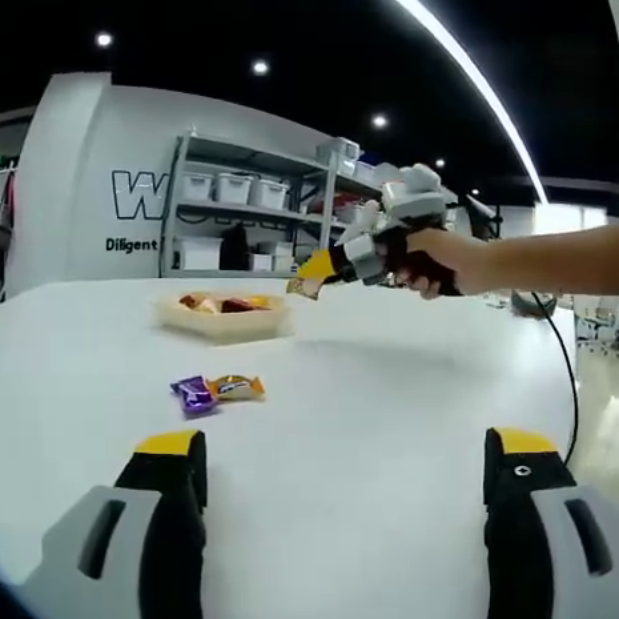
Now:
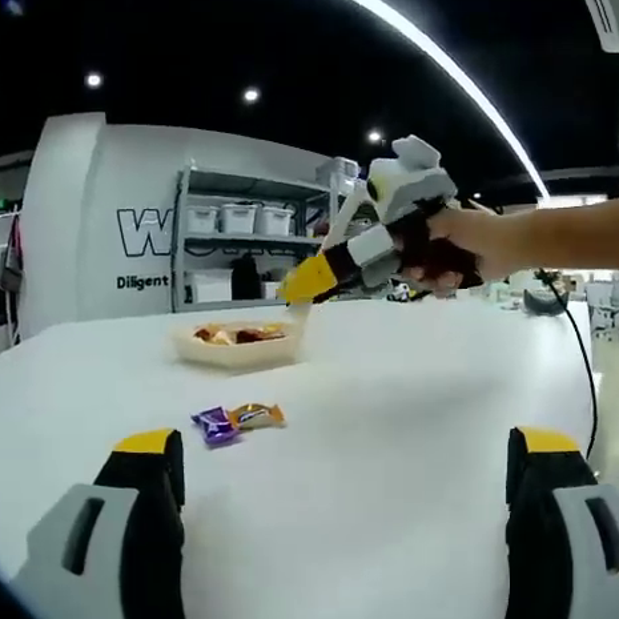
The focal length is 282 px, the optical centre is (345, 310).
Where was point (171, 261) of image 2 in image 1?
[161, 226]
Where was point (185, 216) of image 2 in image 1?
[180, 182]
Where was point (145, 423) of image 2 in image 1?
[124, 390]
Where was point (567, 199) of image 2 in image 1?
[566, 207]
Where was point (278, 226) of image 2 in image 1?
[273, 200]
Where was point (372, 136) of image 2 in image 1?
[376, 121]
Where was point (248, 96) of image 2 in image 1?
[256, 68]
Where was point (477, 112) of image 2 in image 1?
[486, 110]
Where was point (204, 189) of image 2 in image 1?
[201, 156]
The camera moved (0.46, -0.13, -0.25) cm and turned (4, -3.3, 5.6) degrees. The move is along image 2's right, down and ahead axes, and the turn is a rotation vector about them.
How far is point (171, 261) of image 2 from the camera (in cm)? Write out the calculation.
Same point in image 1: (161, 226)
Lens distortion: too large to triangulate
Estimated depth ~ 207.1 cm
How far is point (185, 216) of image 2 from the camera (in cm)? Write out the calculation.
Same point in image 1: (180, 182)
Lens distortion: too large to triangulate
Estimated depth ~ 180.8 cm
